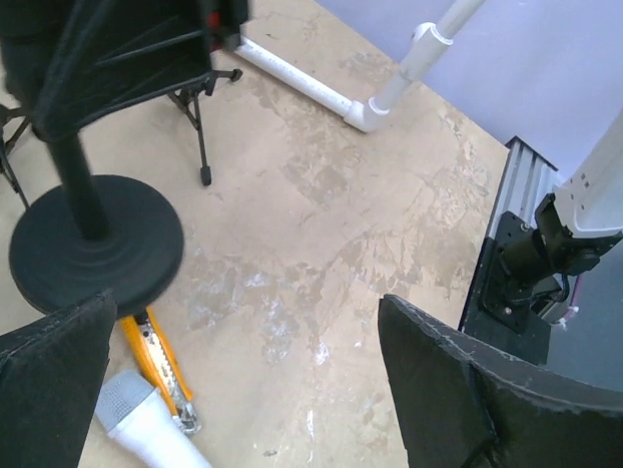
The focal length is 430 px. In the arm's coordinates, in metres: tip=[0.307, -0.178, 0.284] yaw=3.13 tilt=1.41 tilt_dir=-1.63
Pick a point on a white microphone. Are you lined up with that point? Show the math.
White microphone: pixel (131, 412)
Going straight down, the gripper lands at: (163, 412)
Error right in the image ≈ -0.024 m
Error up in the image ≈ -0.002 m
Image right, in the arm's axes = (cos(yaw), sin(yaw)) = (cos(3.13), sin(3.13)) = (-1.000, 0.012)
Image up, in the arm's axes = (-sin(yaw), cos(yaw)) = (-0.012, -1.000)
Move = error right × image right + error up × image up = -0.024 × (-1.000, 0.012) + (-0.002) × (-0.012, -1.000) = (0.024, 0.002) m
Goal = tip + move = (0.307, -0.178) + (0.024, 0.002) = (0.331, -0.176) m
Length of the move = √(0.024² + 0.002²) = 0.024 m
Lined up (within 0.02 m)? 0.024 ≥ 0.02, so no
